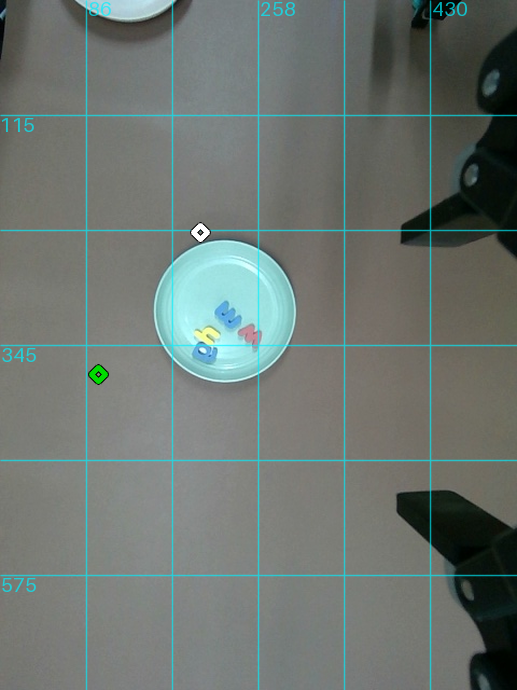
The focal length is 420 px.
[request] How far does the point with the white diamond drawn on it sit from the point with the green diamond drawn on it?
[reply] Approximately 25.3 cm.
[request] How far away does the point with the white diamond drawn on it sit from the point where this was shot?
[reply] Approximately 60.6 cm.
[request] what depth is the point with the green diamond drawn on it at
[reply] Approximately 59.9 cm.
